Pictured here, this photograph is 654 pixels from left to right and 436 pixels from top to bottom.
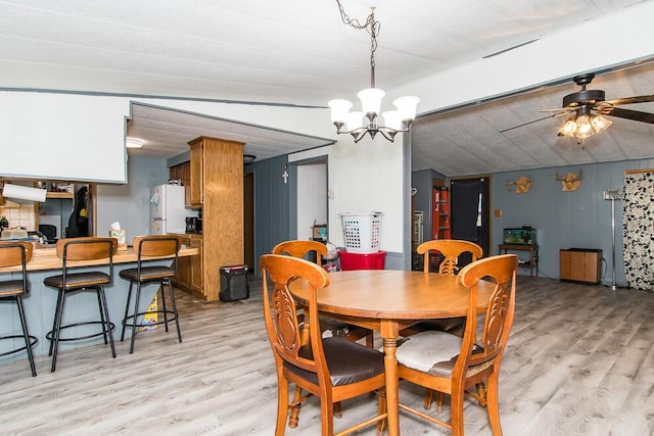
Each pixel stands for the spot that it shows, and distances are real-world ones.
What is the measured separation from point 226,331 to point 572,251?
609 cm

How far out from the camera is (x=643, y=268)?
600 centimetres

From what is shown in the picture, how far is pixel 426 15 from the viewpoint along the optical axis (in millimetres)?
2441

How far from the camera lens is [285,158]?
6.24 metres

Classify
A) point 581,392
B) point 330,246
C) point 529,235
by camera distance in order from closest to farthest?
point 581,392 → point 330,246 → point 529,235

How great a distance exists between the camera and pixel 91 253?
293 centimetres

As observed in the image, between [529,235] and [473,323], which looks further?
[529,235]

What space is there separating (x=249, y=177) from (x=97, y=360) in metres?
4.77

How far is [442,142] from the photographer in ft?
20.7

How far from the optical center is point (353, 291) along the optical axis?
205 cm

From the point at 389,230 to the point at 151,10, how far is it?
3270 millimetres

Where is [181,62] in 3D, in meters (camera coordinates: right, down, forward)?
(-1.13, -1.20, 2.85)

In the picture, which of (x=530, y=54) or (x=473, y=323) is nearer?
(x=473, y=323)

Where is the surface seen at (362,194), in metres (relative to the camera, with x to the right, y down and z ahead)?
(0.47, -0.31, 4.89)

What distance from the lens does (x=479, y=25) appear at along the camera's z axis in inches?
104

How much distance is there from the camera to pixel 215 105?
4023 millimetres

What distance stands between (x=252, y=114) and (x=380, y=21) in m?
2.20

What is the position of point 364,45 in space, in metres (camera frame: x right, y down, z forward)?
(0.28, -1.31, 2.80)

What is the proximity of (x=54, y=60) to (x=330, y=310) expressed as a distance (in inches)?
104

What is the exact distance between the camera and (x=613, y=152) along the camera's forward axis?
19.6 ft

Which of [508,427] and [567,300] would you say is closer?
[508,427]

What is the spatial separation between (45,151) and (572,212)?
789 centimetres

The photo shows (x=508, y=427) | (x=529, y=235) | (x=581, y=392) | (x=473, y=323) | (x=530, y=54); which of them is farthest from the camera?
(x=529, y=235)
